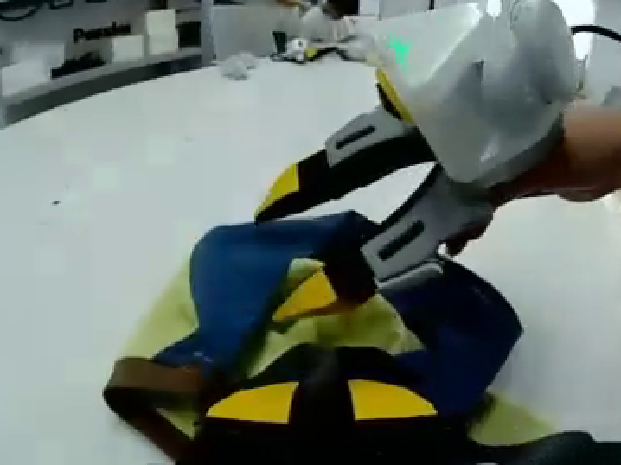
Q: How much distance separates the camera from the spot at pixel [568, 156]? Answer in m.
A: roughly 0.147m
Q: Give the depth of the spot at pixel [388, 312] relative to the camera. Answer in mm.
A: roughly 219mm
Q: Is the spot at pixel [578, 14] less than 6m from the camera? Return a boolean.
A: true
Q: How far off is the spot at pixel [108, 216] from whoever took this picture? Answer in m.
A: roughly 0.341m
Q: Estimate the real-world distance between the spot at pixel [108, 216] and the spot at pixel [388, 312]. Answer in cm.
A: roughly 29.3cm
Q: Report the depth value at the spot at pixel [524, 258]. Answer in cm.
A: roughly 30.7cm
